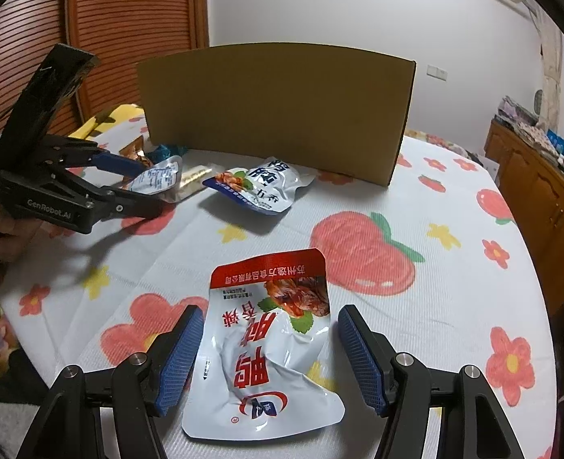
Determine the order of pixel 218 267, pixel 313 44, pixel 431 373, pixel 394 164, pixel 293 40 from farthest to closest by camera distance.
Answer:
pixel 293 40
pixel 394 164
pixel 313 44
pixel 218 267
pixel 431 373

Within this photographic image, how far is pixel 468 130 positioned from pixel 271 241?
7.505ft

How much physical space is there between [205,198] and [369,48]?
6.618 feet

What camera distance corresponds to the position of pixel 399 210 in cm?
19.5

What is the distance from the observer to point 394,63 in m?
0.146

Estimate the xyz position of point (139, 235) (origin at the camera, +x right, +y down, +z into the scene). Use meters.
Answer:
(-0.106, 0.003, 0.164)

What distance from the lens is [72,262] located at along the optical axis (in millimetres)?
139

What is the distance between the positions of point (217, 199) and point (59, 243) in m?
0.152

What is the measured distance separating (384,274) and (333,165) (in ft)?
0.409

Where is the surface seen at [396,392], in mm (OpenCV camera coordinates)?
(37, 50, 60)

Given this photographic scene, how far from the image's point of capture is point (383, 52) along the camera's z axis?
145.3 centimetres

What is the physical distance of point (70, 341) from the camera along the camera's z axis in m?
0.095

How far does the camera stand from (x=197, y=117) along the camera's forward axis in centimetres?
24.5

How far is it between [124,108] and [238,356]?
0.838 meters

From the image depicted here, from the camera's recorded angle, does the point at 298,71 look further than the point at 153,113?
No

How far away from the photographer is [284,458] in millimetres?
69

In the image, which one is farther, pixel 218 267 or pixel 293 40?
pixel 293 40

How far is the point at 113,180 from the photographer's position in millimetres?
229

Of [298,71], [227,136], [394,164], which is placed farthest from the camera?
[227,136]

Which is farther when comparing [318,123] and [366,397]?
[318,123]

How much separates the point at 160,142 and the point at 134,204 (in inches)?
6.76

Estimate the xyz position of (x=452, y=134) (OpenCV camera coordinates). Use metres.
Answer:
(1.455, -0.829, 1.646)

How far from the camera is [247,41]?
1.687 metres
